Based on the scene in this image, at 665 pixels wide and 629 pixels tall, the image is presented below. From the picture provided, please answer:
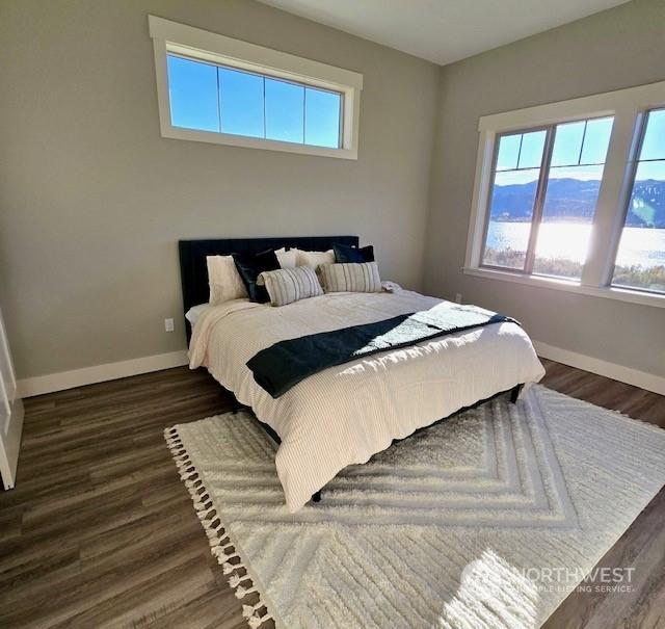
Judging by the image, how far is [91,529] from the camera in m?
1.66

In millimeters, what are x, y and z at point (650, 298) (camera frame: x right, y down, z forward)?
(2582, -126, 3043)

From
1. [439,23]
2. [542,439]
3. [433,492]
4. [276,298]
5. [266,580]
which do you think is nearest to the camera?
[266,580]

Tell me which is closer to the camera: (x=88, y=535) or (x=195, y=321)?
(x=88, y=535)

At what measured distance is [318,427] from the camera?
166cm

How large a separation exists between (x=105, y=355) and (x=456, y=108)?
439 cm

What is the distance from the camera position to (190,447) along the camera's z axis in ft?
7.29

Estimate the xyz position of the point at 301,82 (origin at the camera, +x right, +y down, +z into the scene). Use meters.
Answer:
(-0.29, -2.20, 3.56)

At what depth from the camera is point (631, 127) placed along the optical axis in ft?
9.88

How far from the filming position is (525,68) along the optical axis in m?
3.62

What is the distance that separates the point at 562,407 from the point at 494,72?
337 cm

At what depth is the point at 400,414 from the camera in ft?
6.25

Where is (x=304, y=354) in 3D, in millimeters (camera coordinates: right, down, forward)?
(-140, 201, 1909)

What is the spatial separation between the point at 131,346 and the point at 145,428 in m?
0.96

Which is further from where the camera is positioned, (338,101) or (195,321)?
(338,101)

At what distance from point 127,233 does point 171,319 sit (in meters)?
0.78

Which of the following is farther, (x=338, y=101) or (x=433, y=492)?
(x=338, y=101)

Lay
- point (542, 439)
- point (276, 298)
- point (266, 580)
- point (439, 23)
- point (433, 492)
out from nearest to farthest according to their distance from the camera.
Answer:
point (266, 580) < point (433, 492) < point (542, 439) < point (276, 298) < point (439, 23)

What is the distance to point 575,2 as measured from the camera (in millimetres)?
2947

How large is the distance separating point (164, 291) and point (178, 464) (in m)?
1.58

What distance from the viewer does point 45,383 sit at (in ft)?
9.19

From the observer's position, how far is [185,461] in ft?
6.91

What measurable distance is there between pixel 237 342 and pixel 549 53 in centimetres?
380
